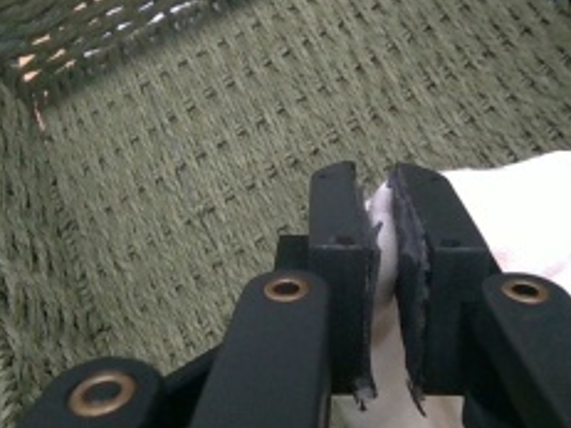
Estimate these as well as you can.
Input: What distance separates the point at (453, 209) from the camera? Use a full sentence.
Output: From the viewpoint of this photo, the point at (453, 209) is 9.4 cm away.
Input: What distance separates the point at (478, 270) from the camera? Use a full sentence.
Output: From the viewpoint of this photo, the point at (478, 270) is 8.1 cm away.
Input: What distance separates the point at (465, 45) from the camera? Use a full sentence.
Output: From the viewpoint of this photo, the point at (465, 45) is 23.3 cm away.
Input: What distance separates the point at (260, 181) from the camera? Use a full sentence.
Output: From the viewpoint of this photo, the point at (260, 181) is 23.1 cm away.
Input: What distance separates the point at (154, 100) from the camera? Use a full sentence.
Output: From the viewpoint of this photo, the point at (154, 100) is 26.4 cm away.
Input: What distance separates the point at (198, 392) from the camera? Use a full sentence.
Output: From the viewpoint of this photo, the point at (198, 392) is 7.3 cm away.
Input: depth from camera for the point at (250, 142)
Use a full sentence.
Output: The camera's distance to the point at (250, 142) comes out to 24.0 cm.
